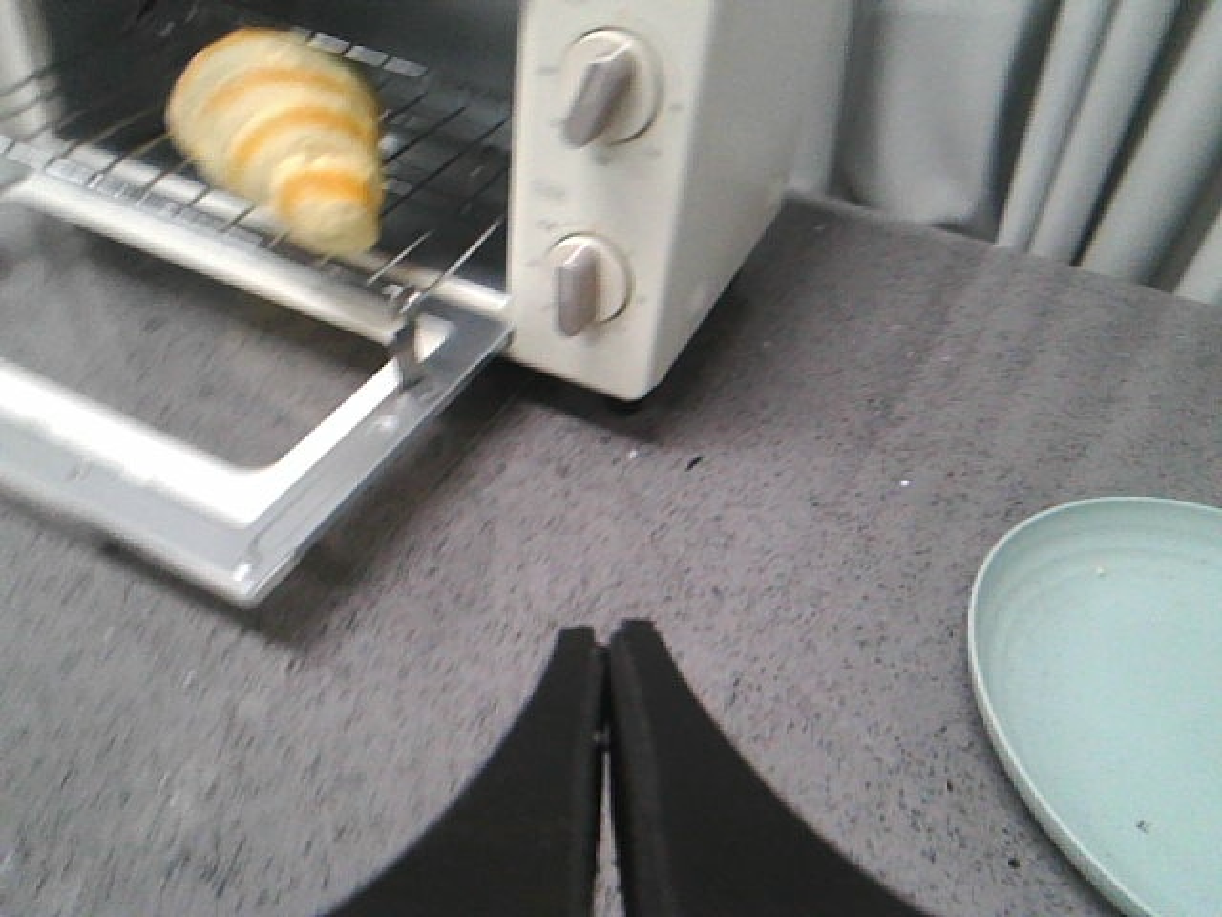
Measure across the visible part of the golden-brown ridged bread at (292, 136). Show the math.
Real size ≈ 6.8 cm
Edge pixels: (250, 197), (344, 63)
Size in the image = √((344 - 250)² + (197 - 63)²) = 164 px
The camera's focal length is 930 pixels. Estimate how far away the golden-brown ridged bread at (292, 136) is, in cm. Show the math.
Depth = focal length · real size / size in the image = 930 · 6.8 / 164 = 38.6 cm
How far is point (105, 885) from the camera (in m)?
0.25
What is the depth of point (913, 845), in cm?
28.5
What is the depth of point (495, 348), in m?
0.39
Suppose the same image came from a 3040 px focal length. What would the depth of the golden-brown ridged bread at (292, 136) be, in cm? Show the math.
Depth = focal length · real size / size in the image = 3040 · 6.8 / 164 = 126.0 cm
